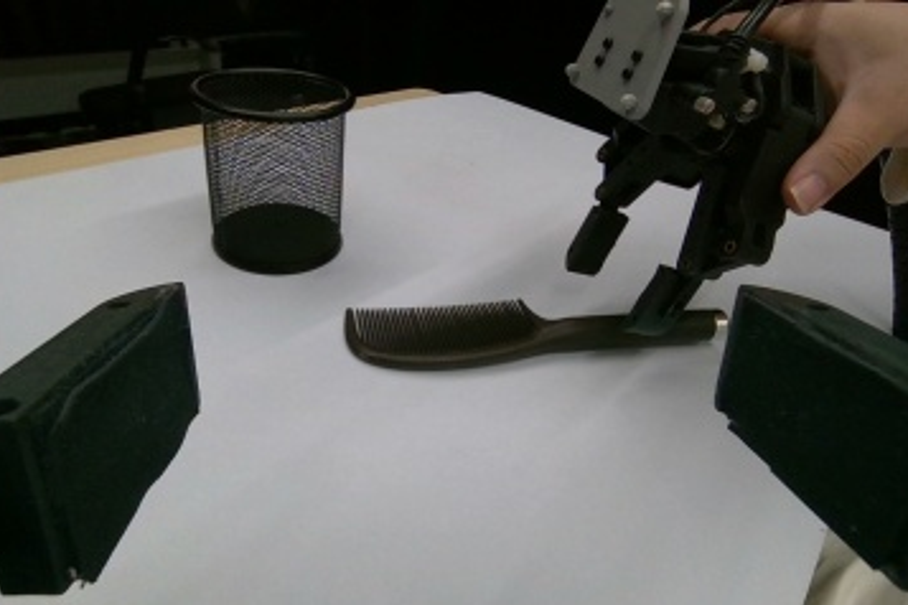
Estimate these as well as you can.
Q: If this image were projected onto a see-through screen, is the cup at [288, 240] on the left or right for viewers on the projector's side?
A: left
Q: Trading the positions of the cup at [288, 240] and the long dark brown utensil at [484, 334], which of them, the cup at [288, 240] or the long dark brown utensil at [484, 334], moves to the right?
A: the cup
Q: If objects were handed over in order from the top of the image to the bottom, which of the long dark brown utensil at [484, 334] or the cup at [288, 240] would be handed over first?
A: the cup
